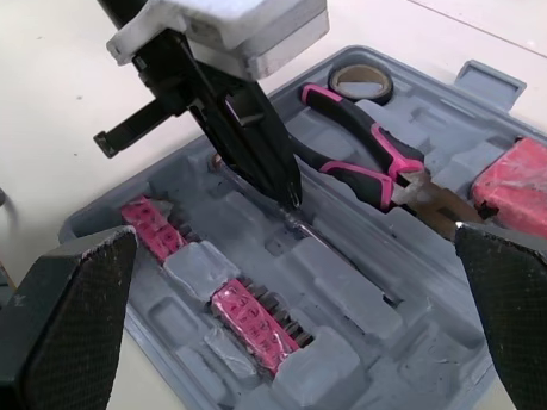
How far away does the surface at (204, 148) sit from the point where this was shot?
~282 mm
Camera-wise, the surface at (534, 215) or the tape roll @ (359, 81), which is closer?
The surface at (534, 215)
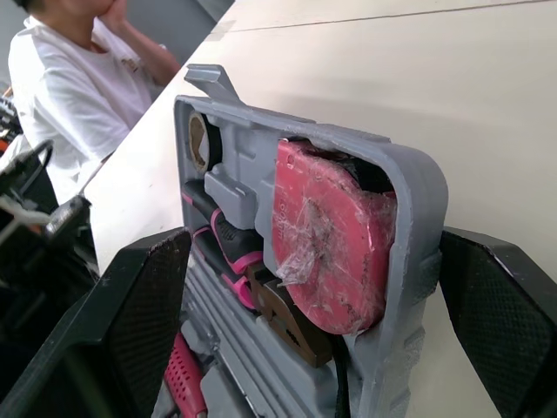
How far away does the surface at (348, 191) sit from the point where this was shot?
~85 mm
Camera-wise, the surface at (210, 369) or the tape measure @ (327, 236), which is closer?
The tape measure @ (327, 236)
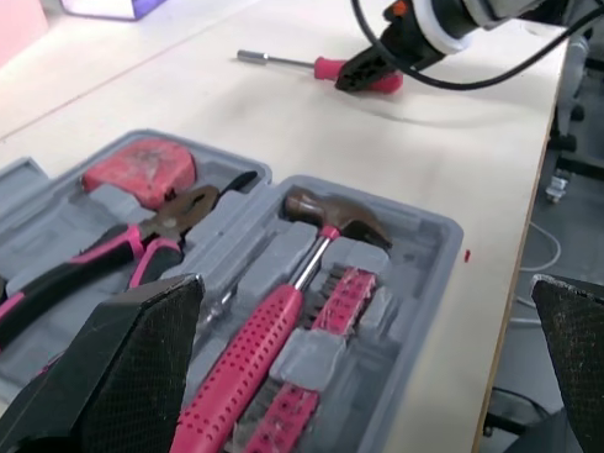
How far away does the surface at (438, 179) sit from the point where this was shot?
~358 mm
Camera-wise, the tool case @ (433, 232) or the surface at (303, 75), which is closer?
The tool case @ (433, 232)
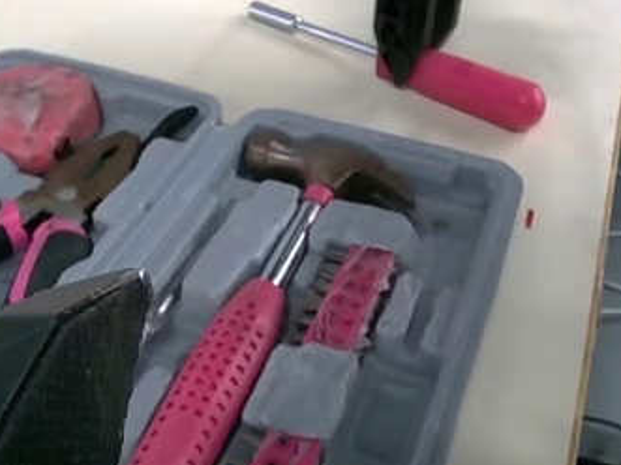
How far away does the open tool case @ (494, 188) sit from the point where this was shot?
~291 mm
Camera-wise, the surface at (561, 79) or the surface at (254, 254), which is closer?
The surface at (254, 254)
